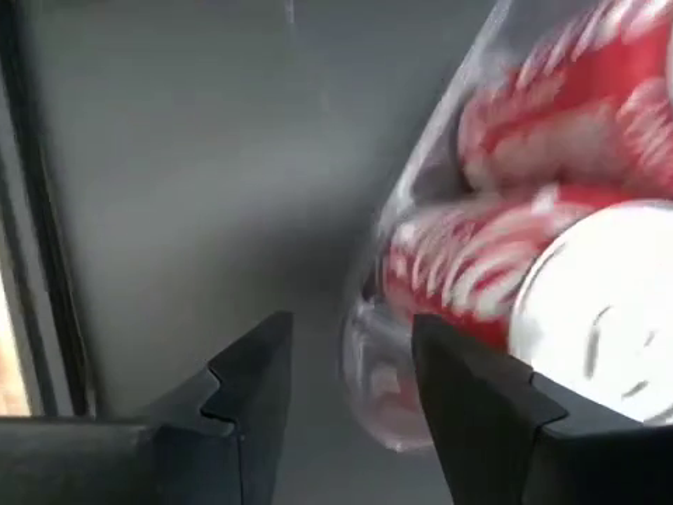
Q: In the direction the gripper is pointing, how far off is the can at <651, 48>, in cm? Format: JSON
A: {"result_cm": 2.2}
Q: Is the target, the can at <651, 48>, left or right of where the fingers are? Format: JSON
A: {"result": "right"}
